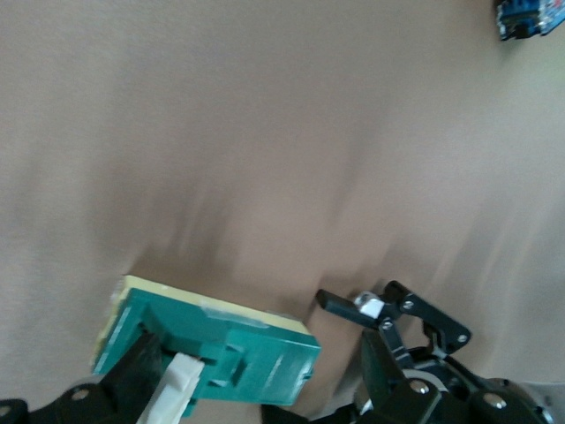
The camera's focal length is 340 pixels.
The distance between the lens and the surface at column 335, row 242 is 23 cm.
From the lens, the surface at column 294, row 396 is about 21 cm away.
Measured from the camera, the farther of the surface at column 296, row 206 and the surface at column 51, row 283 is the surface at column 296, row 206.
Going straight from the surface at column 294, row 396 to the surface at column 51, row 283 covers 15 cm.
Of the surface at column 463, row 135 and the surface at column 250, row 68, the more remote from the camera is the surface at column 463, row 135.
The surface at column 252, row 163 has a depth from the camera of 19 cm.
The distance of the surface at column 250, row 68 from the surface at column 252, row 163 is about 5 cm.
